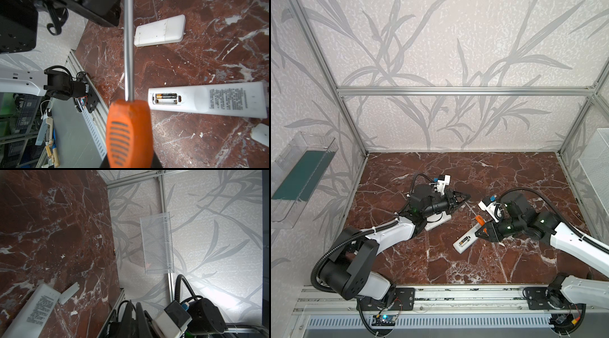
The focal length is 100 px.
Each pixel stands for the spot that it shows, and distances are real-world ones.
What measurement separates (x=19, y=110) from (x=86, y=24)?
230.9 cm

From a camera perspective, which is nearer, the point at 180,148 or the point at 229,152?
the point at 229,152

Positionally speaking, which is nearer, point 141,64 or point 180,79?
point 180,79

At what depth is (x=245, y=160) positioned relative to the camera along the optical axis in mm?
162

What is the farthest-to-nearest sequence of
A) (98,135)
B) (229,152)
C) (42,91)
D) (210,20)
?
(98,135) > (42,91) > (210,20) > (229,152)

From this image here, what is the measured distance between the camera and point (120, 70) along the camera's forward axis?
343mm

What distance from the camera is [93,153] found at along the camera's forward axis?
0.355m

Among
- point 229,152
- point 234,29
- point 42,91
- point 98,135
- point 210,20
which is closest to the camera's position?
point 229,152

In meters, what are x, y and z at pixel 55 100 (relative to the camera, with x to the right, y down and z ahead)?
(-0.510, 0.102, 0.633)

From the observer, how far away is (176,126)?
0.730ft

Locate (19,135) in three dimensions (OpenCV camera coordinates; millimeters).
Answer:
(-2330, 969, 1915)

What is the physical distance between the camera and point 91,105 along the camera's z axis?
0.388m

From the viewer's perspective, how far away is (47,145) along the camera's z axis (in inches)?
20.62

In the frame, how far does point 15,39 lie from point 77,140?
1.389ft

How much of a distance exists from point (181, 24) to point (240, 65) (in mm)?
132

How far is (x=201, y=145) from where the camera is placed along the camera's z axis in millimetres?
194

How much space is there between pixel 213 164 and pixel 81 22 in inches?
28.94

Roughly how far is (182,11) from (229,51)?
0.440ft

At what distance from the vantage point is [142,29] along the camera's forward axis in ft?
0.942

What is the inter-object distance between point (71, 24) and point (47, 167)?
2.381 feet

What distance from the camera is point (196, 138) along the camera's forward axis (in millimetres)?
199

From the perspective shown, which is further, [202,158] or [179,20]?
[179,20]

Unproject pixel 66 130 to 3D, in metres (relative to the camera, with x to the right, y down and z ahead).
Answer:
(-0.350, 0.224, 0.500)
